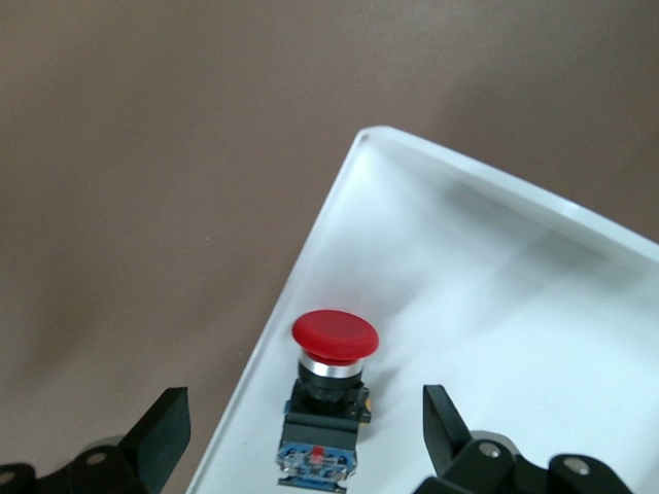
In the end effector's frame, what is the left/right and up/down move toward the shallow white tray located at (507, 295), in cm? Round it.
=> 9 to the right, 4 up
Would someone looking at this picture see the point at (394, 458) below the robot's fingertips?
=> yes
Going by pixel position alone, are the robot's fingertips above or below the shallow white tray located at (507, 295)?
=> below
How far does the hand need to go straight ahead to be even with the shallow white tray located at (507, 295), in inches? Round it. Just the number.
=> 1
